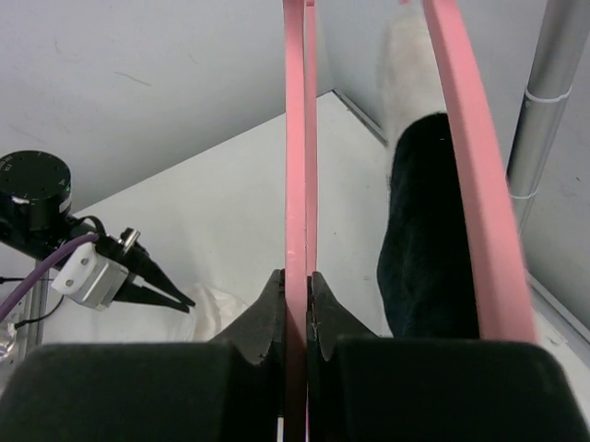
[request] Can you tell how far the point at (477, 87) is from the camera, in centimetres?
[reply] Approximately 11.1 cm.
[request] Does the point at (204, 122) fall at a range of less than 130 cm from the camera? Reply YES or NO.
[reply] YES.
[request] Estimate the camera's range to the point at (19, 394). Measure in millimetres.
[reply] Approximately 35 mm.
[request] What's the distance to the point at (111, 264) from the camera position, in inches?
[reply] Approximately 12.2 in.
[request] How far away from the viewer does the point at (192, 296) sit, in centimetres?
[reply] Approximately 60.1 cm.
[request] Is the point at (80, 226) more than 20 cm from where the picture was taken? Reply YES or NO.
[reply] YES.
